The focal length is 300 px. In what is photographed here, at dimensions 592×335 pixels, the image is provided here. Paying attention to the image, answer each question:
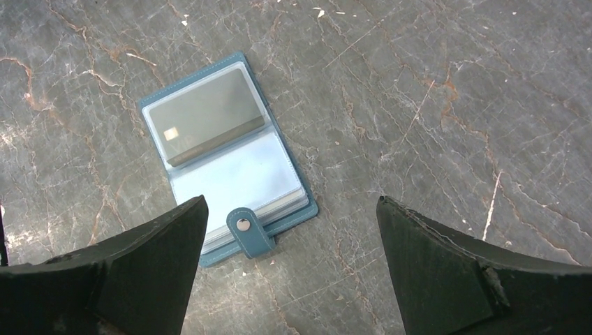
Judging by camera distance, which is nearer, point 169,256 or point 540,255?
point 169,256

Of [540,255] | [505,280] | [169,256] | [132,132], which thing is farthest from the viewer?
[132,132]

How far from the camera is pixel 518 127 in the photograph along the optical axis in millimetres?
238

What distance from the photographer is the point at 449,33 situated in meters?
0.258

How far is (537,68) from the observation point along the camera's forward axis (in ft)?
0.805

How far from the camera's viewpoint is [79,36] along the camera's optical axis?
0.293 m

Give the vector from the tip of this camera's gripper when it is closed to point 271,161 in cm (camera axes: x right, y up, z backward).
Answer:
(-1.6, 2.2, -8.7)

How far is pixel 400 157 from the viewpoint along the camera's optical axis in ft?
0.796

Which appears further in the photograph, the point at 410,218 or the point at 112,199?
the point at 112,199

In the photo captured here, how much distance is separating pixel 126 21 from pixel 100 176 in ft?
0.503

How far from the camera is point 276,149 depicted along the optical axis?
238 mm

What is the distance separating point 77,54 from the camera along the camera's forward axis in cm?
28.9

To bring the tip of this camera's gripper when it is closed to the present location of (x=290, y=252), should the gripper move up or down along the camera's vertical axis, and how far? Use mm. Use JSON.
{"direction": "down", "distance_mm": 50}

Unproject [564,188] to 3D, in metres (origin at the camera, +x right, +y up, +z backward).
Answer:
(0.205, -0.015, -0.227)

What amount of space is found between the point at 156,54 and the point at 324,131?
6.87 inches

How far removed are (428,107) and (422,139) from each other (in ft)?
0.092

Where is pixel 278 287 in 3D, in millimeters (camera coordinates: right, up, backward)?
(-12, -92, -233)

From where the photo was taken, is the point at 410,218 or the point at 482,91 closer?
the point at 410,218

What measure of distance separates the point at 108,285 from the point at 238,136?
0.182 metres

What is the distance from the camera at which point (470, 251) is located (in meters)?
0.079

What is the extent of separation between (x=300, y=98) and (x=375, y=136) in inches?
2.78

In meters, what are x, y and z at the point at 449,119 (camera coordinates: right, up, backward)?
(0.126, 0.040, -0.244)

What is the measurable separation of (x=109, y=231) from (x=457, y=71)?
12.72 inches

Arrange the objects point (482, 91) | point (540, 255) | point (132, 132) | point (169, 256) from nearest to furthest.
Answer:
point (169, 256) < point (540, 255) < point (482, 91) < point (132, 132)

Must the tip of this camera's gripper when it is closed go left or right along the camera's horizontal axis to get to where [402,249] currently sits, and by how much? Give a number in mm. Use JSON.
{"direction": "right", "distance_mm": 43}

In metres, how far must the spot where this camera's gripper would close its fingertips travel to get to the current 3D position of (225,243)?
0.107

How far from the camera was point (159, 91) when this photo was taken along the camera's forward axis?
272 millimetres
